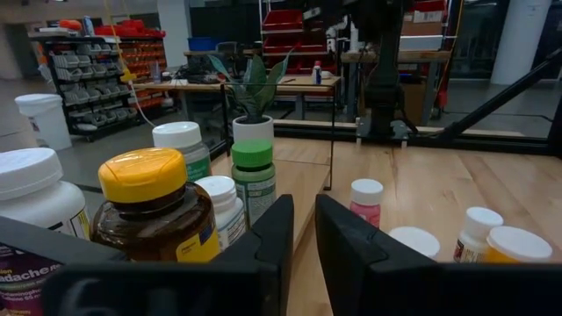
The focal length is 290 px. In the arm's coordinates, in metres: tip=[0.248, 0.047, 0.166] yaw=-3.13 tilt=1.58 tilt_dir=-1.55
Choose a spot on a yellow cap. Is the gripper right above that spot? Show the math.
Yellow cap: at (144, 178)
Where the gripper would land: below the picture
Offset right in the picture ≈ -0.084 m
Offset up in the picture ≈ 0.041 m
Picture right, in the arm's axes = (cos(yaw), sin(yaw)) = (cos(-3.13), sin(-3.13)) = (-1.000, -0.012)
Picture up, in the arm's axes = (-sin(yaw), cos(yaw)) = (0.012, -1.000)
Move = offset right × picture right + offset up × picture up = -0.084 × (-1.000, -0.012) + 0.041 × (0.012, -1.000) = (0.084, -0.040) m
New position = tip + move = (0.248, 0.047) + (0.084, -0.040) = (0.332, 0.007) m
Length of the move = √(0.084² + (-0.040)²) = 0.093 m
Lined up (within 0.02 m)? 0.093 ≥ 0.02, so no
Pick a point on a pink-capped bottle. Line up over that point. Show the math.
Pink-capped bottle: at (365, 201)
Where the gripper would land: below the picture
Offset right in the picture ≈ 0.087 m
Offset up in the picture ≈ 0.211 m
Picture right, in the arm's axes = (cos(yaw), sin(yaw)) = (cos(-3.13), sin(-3.13)) = (-1.000, -0.012)
Picture up, in the arm's axes = (-sin(yaw), cos(yaw)) = (0.012, -1.000)
Move = offset right × picture right + offset up × picture up = 0.087 × (-1.000, -0.012) + 0.211 × (0.012, -1.000) = (-0.084, -0.212) m
New position = tip + move = (0.248, 0.047) + (-0.084, -0.212) = (0.164, -0.165) m
Length of the move = √((-0.084)² + (-0.212)²) = 0.228 m
Already lined up (within 0.02 m)? 0.228 ≥ 0.02, so no
